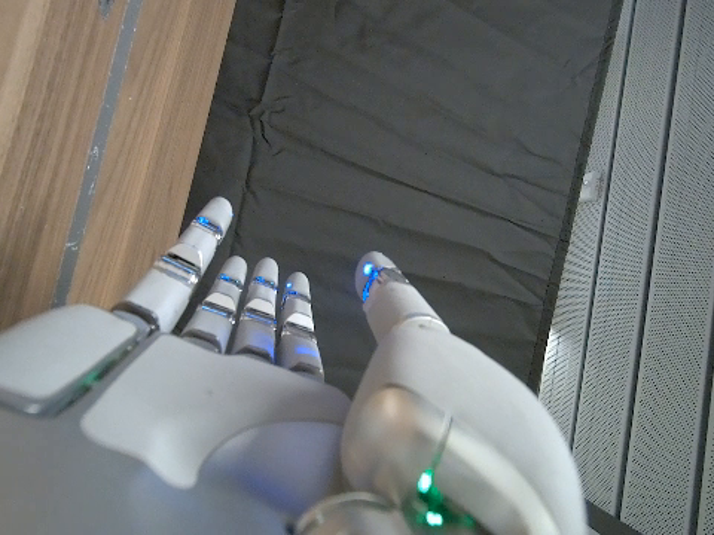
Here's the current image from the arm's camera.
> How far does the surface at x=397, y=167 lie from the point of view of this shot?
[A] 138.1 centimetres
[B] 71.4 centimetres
[B] 71.4 centimetres
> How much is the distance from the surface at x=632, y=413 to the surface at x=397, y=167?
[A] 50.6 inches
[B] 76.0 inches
[A] 50.6 inches
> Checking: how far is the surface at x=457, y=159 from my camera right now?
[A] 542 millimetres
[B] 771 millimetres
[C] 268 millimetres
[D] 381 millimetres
[B] 771 millimetres
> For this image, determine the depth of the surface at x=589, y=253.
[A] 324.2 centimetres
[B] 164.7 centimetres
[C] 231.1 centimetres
[B] 164.7 centimetres
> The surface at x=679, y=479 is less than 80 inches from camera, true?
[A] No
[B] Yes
[B] Yes
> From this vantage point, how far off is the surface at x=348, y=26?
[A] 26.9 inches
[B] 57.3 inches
[A] 26.9 inches
